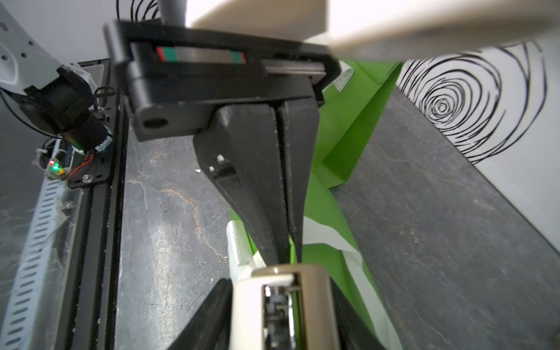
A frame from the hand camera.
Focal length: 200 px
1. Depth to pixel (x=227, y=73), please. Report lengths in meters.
0.073 m
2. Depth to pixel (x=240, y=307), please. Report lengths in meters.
0.068 m
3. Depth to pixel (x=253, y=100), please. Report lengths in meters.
0.076 m
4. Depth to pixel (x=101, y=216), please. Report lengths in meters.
0.338 m
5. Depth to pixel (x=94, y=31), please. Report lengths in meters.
0.514 m
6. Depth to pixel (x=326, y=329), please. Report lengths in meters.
0.063 m
